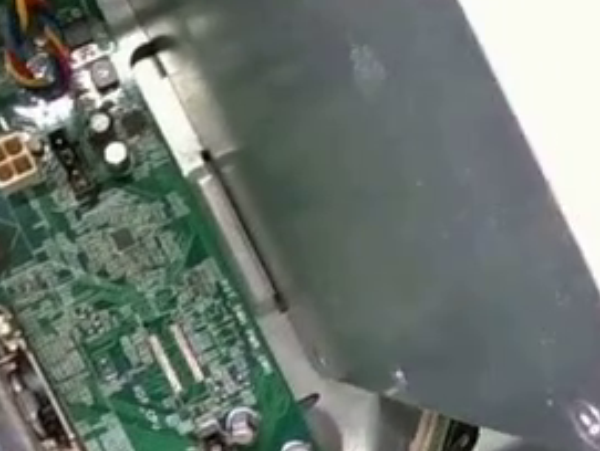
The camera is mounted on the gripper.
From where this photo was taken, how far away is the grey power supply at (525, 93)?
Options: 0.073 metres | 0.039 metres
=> 0.073 metres
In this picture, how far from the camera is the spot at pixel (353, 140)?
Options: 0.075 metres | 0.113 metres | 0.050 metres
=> 0.113 metres
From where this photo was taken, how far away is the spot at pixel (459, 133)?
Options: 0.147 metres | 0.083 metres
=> 0.083 metres
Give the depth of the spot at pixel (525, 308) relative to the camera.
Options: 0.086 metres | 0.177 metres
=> 0.086 metres
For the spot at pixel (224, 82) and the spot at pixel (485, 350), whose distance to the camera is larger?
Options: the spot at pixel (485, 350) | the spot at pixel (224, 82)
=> the spot at pixel (224, 82)
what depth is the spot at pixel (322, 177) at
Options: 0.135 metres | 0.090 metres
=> 0.135 metres
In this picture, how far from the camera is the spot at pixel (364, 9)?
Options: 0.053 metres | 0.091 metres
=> 0.091 metres
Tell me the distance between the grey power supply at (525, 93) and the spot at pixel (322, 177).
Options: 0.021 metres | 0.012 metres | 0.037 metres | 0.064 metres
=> 0.064 metres
